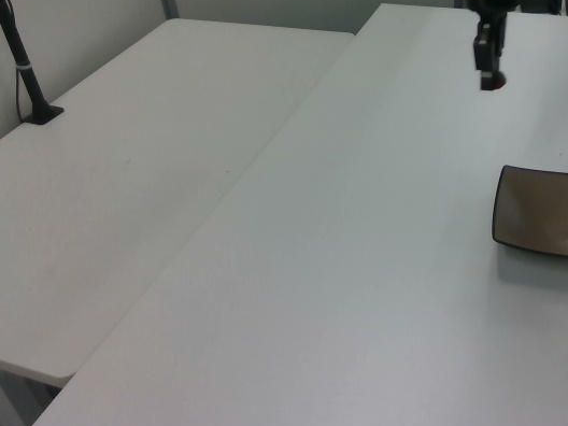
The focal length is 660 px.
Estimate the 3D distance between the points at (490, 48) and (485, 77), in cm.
7.4
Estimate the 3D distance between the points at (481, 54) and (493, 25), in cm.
4.4
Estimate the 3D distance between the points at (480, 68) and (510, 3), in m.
0.101
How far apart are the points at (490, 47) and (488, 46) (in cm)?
0.2
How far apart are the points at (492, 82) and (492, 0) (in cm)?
13.5
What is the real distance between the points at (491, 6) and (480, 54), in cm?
6.8
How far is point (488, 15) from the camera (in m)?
0.935
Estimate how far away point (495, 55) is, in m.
0.978
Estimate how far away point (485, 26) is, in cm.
94.7
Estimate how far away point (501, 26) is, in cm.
95.8
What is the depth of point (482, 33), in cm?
94.4
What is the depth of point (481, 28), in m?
0.946
